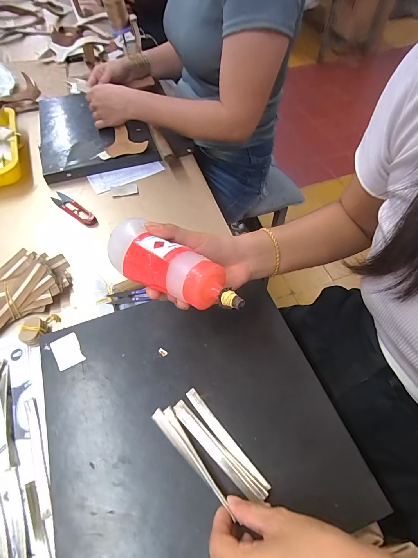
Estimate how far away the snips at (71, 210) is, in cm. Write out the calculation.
Endpoints: (51, 196), (93, 226)
Actual size ~ 9.3 cm
Size in the image = sqrt((93 - 51)**2 + (226 - 196)**2) = 52 px
Focal length ~ 290 px
Distance = focal length * actual size / size in the image = 290 * 9.3 / 52 = 51.9 cm
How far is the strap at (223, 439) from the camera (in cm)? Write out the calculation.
Endpoints: (189, 391), (267, 491)
Actual size ~ 13.4 cm
Size in the image = sqrt((267 - 189)**2 + (491 - 391)**2) = 127 px
Distance = focal length * actual size / size in the image = 290 * 13.4 / 127 = 30.6 cm
